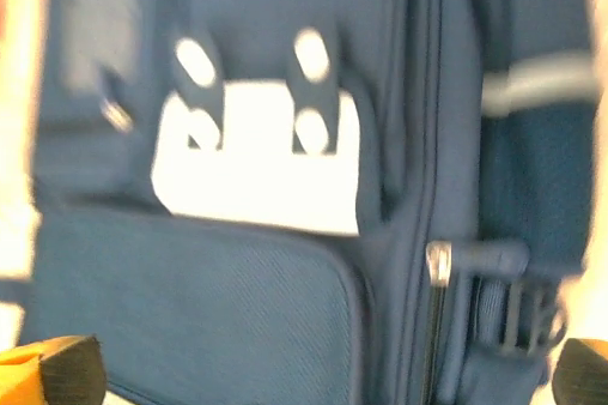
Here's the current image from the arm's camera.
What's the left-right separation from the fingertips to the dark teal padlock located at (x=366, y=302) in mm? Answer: I can't spot any dark teal padlock.
